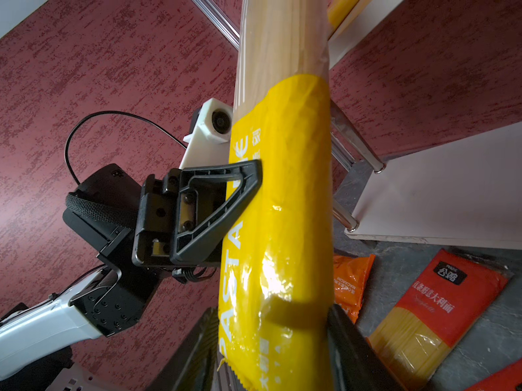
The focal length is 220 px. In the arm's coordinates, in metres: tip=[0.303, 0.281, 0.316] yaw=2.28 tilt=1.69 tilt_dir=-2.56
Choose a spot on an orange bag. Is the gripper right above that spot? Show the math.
Orange bag: pixel (351, 268)
Going straight down, the gripper lands at: (266, 319)
Gap right in the picture ≈ -0.024 m (measured parallel to the ground, though from here the point appears right of the landing spot)
Gap up in the picture ≈ 0.302 m
Picture right, in the arm's axes = (cos(yaw), sin(yaw)) = (cos(2.28), sin(2.28)) = (-0.651, 0.759)
Picture up, in the arm's axes = (-sin(yaw), cos(yaw)) = (-0.759, -0.651)
Move = gap right · picture right + gap up · picture up = -0.024 · (-0.651, 0.759) + 0.302 · (-0.759, -0.651) = (-0.214, -0.215) m
Target = tip + move = (0.303, 0.281) + (-0.214, -0.215) = (0.089, 0.066) m
Length of the move = √((-0.214)² + (-0.215)²) = 0.303 m
Lined up (within 0.02 m)? 0.303 ≥ 0.02, so no
